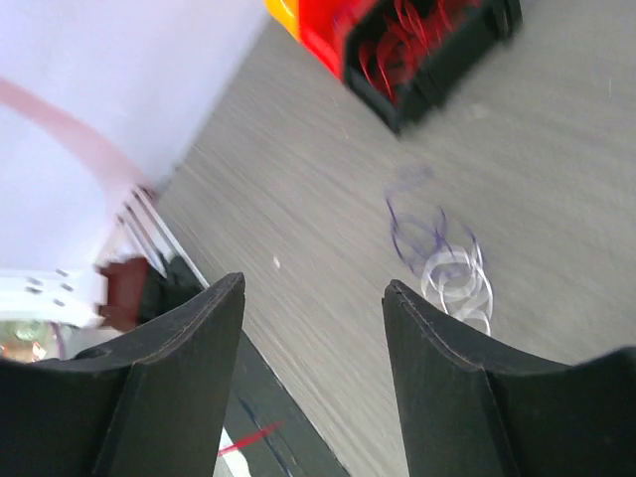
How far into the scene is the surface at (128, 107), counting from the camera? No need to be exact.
About 66 centimetres

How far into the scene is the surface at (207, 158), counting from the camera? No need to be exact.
About 65 centimetres

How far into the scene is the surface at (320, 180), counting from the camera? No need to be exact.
About 50 centimetres

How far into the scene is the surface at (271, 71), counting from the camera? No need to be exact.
About 61 centimetres

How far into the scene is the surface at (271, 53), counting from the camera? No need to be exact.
About 62 centimetres

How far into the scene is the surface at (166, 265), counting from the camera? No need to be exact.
About 64 centimetres

